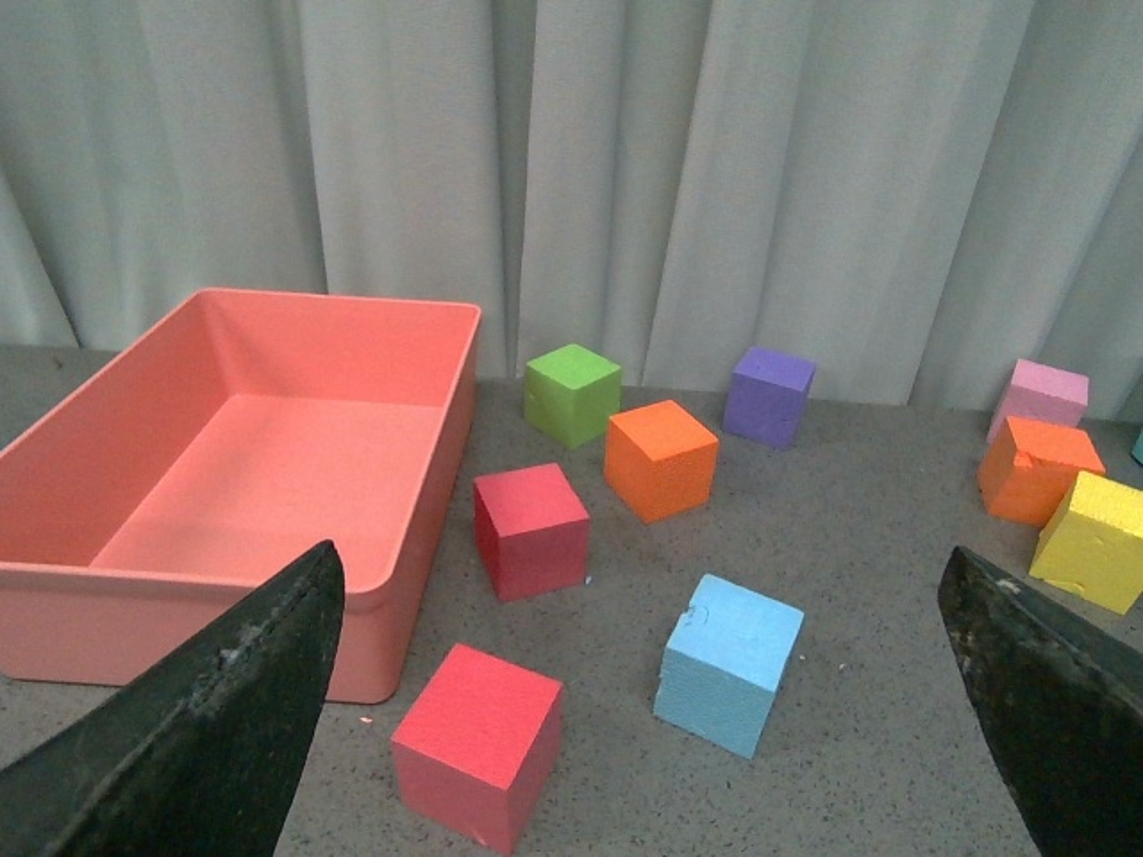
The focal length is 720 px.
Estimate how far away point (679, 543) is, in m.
0.522
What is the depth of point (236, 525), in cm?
51.0
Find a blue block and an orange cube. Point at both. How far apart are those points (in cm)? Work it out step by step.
Blue block: pixel (733, 641), depth ~ 37.0 cm
Orange cube: pixel (661, 454), depth ~ 50.9 cm
Difference across the image ~ 9.7 cm
Depth difference = 50.9 - 37.0 = 13.9 cm
Straight-line distance = sqrt(difference across the image**2 + depth difference**2) = sqrt(9.7**2 + 13.9**2) = 16.9 cm
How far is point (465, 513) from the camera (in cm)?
53.6
